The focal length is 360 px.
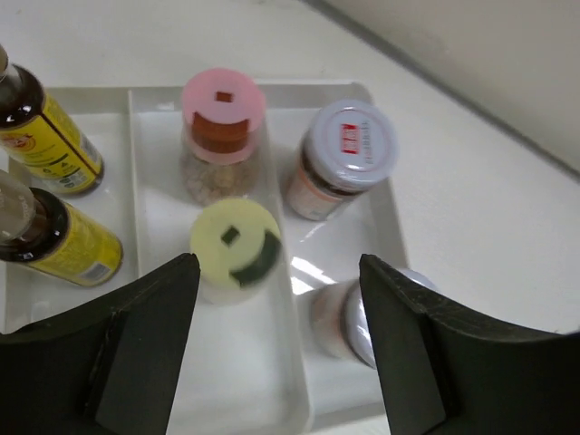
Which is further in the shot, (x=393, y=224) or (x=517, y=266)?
(x=517, y=266)

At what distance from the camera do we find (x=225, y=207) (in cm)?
18.3

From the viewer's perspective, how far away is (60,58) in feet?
0.979

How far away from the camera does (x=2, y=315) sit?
0.237 m

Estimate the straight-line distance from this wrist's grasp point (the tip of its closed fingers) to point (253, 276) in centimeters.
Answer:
3.3

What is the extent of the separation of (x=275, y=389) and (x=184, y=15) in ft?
1.128

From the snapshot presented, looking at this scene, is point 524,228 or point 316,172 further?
point 524,228

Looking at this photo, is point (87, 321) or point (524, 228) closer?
point (87, 321)

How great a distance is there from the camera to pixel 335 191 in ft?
0.784

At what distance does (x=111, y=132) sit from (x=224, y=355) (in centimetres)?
20.0

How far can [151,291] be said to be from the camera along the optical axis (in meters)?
0.102

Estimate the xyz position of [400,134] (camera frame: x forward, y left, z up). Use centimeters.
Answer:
(35.6, -10.8, 8.9)

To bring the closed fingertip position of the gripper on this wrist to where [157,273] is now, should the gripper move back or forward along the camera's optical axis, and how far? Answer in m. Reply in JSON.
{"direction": "back", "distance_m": 0.032}

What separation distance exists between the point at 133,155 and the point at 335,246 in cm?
17.6

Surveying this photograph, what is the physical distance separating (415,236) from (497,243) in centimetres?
9.2

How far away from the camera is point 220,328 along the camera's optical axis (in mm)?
269

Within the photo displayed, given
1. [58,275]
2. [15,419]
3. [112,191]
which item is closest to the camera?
[15,419]

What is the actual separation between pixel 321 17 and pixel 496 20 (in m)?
0.168

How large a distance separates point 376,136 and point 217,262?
0.434ft

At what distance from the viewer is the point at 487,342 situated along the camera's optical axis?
54 millimetres

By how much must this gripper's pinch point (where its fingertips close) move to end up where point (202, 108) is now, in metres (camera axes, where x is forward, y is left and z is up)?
(0.045, 0.044, 0.079)

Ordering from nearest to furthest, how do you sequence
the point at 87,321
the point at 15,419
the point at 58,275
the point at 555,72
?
the point at 15,419 < the point at 87,321 < the point at 58,275 < the point at 555,72

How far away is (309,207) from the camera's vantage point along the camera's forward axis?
28.0 centimetres

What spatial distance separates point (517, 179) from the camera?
0.376 m

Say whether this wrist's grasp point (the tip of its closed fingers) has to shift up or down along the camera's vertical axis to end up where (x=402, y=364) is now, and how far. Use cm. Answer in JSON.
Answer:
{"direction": "down", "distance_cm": 2.2}

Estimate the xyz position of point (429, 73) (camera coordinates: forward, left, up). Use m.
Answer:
(0.393, -0.152, 0.166)

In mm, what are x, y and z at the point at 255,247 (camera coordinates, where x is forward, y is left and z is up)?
(181, 19, -13)
